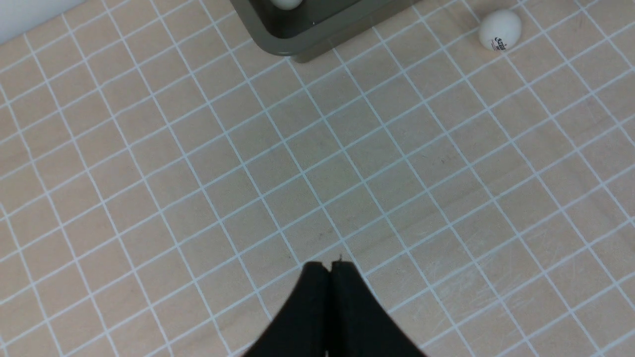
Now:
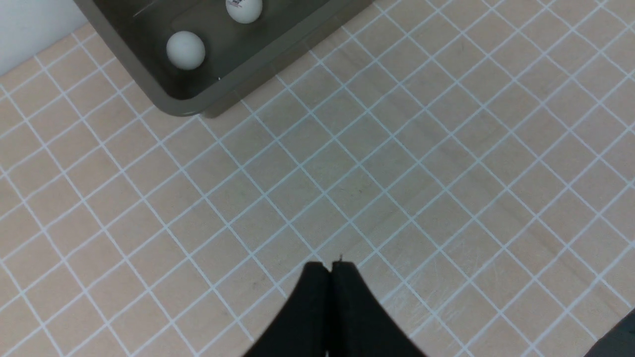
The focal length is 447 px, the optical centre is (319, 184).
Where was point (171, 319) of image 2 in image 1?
[236, 254]
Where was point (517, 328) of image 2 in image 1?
[585, 330]
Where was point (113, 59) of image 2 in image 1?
out of view
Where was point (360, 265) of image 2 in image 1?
[430, 236]
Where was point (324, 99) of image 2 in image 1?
[420, 60]
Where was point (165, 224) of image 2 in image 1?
[243, 162]
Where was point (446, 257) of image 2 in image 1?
[523, 245]
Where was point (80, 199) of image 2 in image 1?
[165, 124]
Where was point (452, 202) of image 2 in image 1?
[540, 188]
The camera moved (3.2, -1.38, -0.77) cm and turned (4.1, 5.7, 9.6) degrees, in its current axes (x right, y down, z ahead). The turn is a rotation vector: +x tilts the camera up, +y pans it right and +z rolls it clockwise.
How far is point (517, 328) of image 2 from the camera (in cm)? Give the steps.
In image 1: (585, 330)
Lens distortion: small
With the camera's turn undone = (585, 330) rotated by (-4.1, -5.7, -9.6) degrees = (555, 315)
Disparity in x = 555 - 517 = 38 px
Pixels from centre = 555 - 319 = 236 px
Depth = (focal length × move right - pixels from centre × move ahead) / disparity = (447 × 3.2 - 236 × (-0.77)) / 38 = (1430.4 - (-181.72)) / 38 = 1612.12 / 38 = 42.4 cm
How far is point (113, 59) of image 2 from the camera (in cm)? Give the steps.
In image 1: out of view, so can't triangulate
Estimated depth ≈ 50.9 cm
